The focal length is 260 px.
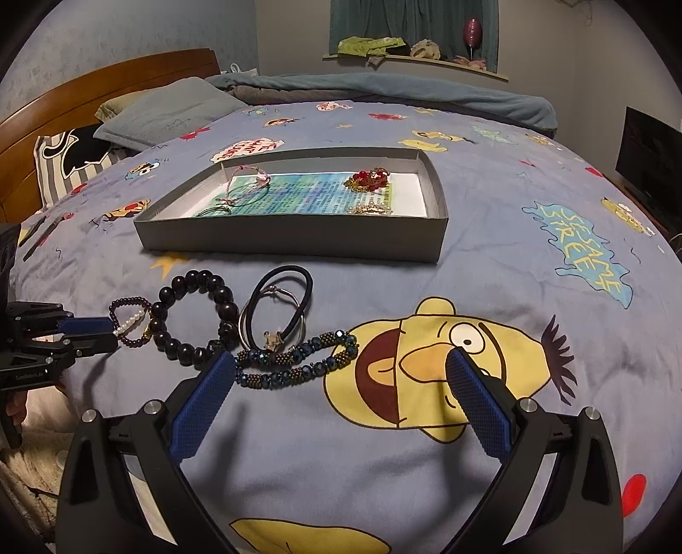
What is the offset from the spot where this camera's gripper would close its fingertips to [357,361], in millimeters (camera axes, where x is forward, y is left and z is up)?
(11, -10, -9)

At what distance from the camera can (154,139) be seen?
2.132ft

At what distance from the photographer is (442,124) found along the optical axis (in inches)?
24.96

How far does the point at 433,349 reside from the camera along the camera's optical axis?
0.138 m

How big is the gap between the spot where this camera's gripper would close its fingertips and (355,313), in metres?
0.036

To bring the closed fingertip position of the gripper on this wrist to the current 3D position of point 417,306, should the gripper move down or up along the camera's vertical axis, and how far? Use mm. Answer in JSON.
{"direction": "up", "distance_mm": 20}

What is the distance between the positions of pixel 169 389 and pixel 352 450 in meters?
0.124

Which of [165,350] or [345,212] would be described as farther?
[345,212]

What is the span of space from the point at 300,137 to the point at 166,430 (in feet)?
1.943

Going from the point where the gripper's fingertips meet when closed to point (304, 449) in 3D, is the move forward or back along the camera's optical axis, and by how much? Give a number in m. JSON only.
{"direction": "back", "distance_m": 0.020}

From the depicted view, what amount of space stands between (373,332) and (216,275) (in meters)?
0.130

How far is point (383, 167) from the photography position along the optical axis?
312 millimetres

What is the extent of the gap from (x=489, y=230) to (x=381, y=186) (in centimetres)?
13.1

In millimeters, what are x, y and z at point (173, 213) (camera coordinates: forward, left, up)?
(269, 201, 81)

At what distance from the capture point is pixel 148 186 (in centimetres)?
40.9

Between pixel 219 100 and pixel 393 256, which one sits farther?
pixel 219 100

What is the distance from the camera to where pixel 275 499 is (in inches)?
3.57

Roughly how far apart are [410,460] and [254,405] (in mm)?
88

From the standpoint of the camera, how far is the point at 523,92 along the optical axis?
1.403 meters

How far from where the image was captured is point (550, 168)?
1.309ft

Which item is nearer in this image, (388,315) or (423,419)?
(423,419)

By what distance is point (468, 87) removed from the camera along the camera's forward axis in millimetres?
861

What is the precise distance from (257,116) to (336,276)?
931mm

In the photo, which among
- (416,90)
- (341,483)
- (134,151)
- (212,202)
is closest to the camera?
(341,483)

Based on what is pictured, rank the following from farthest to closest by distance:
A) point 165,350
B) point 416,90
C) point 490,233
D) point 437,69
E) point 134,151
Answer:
point 437,69
point 416,90
point 134,151
point 490,233
point 165,350

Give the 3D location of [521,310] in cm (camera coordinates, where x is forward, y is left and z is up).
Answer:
(13.7, -11.8, -2.0)

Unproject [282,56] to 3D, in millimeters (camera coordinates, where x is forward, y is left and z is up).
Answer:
(1750, 515, 2077)
